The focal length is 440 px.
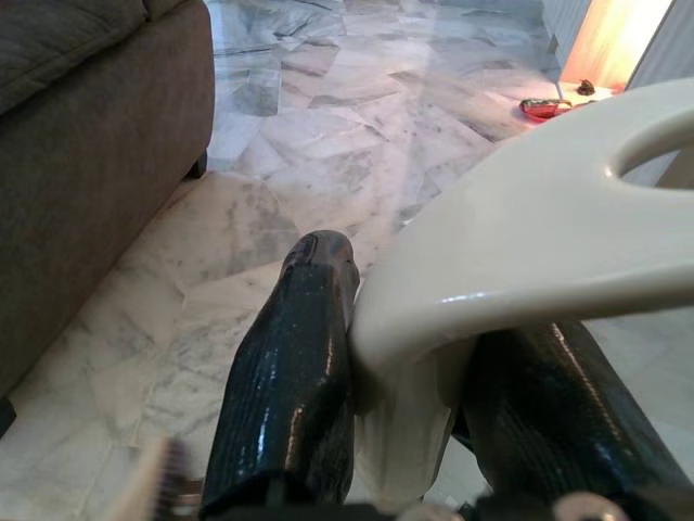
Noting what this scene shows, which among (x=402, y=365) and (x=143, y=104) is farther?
(x=143, y=104)

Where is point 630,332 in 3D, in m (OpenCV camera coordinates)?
(0.610, 0.161, 0.939)

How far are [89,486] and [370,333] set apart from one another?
0.824 m

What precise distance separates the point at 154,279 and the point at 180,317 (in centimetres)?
12.6

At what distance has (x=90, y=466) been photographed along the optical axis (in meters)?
0.712

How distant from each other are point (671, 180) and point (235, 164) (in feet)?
3.560

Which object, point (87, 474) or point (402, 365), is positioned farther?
point (87, 474)

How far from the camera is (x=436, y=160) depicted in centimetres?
136.4

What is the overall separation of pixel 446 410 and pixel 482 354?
1.3cm

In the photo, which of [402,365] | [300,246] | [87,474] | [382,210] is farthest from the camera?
[382,210]

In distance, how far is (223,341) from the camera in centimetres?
87.0

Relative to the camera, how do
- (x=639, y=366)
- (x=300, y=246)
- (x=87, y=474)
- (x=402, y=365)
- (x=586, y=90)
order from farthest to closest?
(x=586, y=90) → (x=639, y=366) → (x=87, y=474) → (x=300, y=246) → (x=402, y=365)

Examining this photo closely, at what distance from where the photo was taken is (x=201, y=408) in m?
0.780

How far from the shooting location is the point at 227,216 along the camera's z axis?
44.08 inches

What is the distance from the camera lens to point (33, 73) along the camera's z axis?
586 mm

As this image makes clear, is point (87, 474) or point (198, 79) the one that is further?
point (198, 79)

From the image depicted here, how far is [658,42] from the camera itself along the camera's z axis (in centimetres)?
107.4

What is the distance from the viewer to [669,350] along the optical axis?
91.3cm

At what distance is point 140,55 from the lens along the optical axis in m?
0.788

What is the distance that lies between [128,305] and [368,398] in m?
0.962

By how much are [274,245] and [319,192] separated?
0.236 metres

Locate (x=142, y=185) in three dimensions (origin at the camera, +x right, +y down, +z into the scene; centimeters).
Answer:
(-40.1, -14.3, 86.8)

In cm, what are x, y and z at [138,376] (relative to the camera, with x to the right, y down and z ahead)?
(-38.4, 21.9, 81.5)
